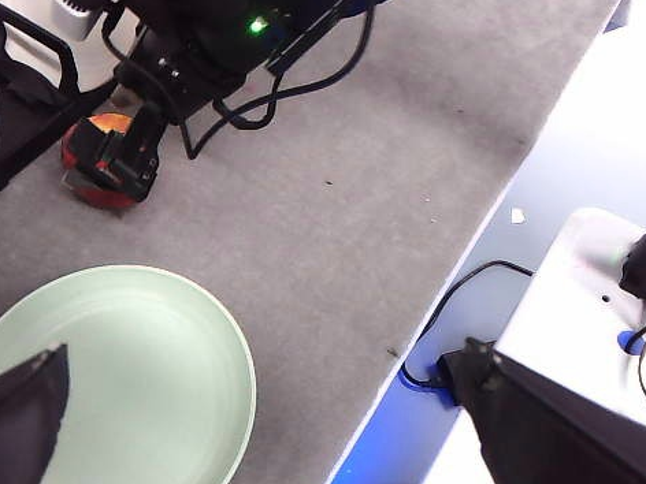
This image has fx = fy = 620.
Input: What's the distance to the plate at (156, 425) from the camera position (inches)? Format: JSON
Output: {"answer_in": 17.1}
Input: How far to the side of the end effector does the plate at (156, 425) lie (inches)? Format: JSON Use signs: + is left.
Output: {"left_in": 3.0}
